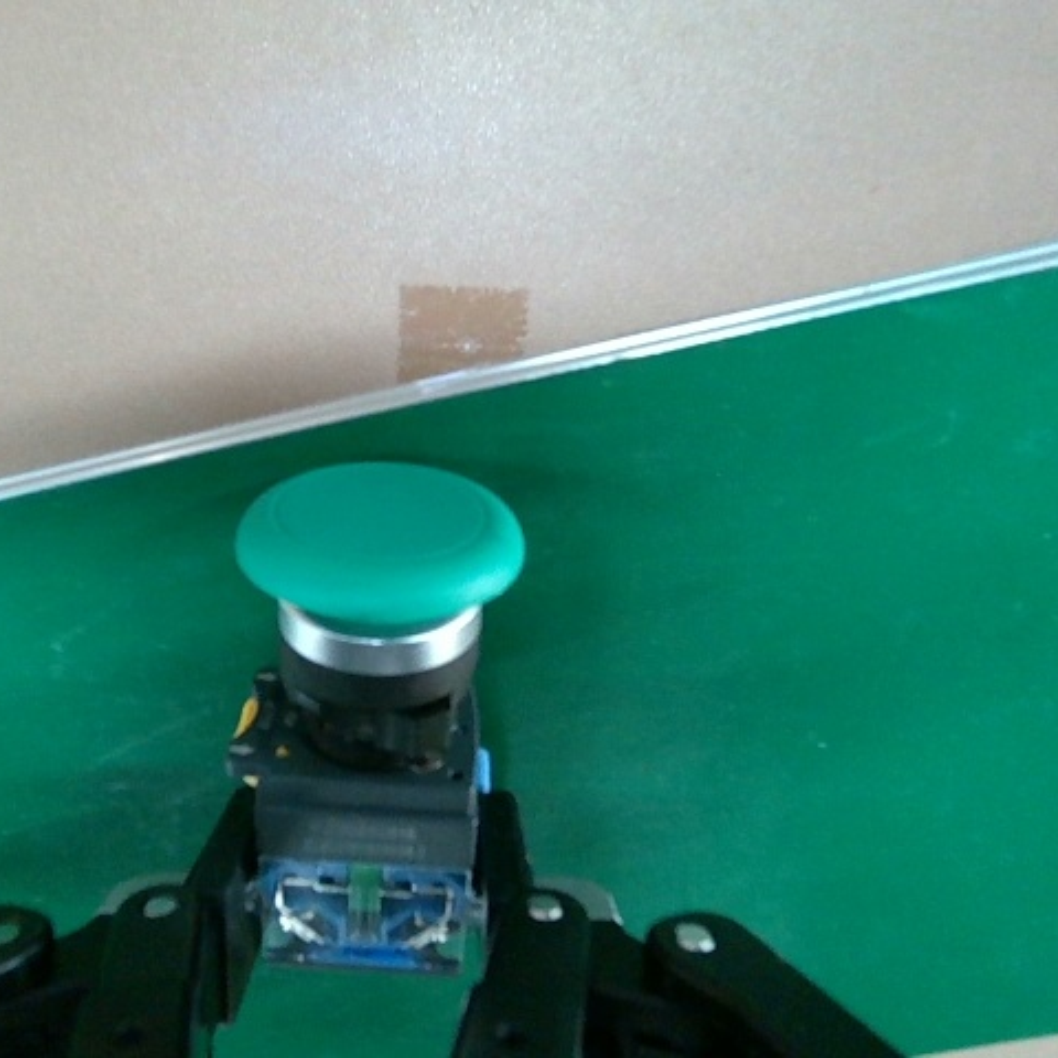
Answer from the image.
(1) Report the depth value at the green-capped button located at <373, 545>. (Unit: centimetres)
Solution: About 12.0 centimetres.
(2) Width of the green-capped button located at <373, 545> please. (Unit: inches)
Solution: About 1.6 inches.
